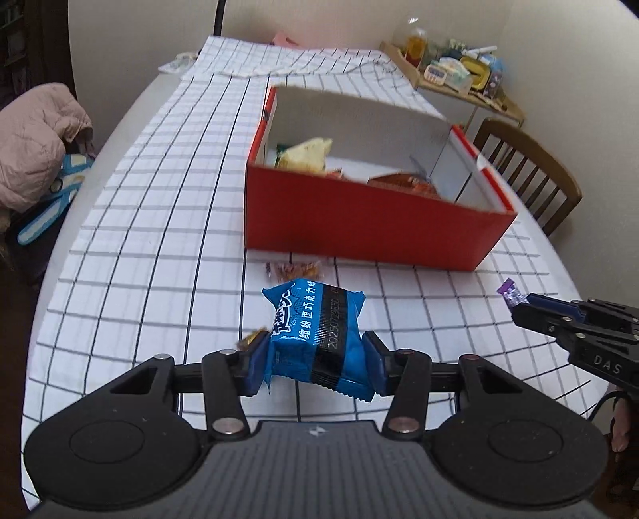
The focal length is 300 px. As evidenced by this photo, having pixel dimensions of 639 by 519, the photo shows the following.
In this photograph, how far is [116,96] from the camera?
87.0 cm

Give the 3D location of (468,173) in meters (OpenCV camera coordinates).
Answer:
(0.208, -0.127, 0.358)

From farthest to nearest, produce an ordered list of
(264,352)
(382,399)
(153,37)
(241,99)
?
(153,37) → (241,99) → (382,399) → (264,352)

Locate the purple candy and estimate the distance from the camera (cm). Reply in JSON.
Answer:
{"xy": [508, 294], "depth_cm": 20.6}

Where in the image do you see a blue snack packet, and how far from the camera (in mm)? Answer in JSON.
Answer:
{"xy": [316, 319], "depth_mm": 143}

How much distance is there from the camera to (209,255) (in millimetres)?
299

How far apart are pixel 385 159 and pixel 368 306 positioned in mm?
271

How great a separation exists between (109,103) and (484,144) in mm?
1499

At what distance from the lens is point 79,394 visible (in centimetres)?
18.1

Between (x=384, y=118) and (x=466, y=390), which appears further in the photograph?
(x=384, y=118)

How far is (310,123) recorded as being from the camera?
0.403 metres

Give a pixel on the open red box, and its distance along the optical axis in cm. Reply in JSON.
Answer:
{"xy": [360, 228], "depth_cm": 28.4}

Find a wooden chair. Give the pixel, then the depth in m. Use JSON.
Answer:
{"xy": [531, 176], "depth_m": 0.852}

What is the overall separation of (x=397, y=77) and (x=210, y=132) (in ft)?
2.271

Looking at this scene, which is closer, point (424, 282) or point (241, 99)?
point (424, 282)

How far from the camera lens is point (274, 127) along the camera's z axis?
0.404m

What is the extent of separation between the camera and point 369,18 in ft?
2.826

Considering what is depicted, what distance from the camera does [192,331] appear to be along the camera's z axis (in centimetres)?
24.6

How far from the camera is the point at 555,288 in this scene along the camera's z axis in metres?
0.372

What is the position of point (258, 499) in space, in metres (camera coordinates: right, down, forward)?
(-0.010, 0.039, 0.038)

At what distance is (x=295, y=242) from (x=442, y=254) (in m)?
0.167

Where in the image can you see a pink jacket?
(36, 140)
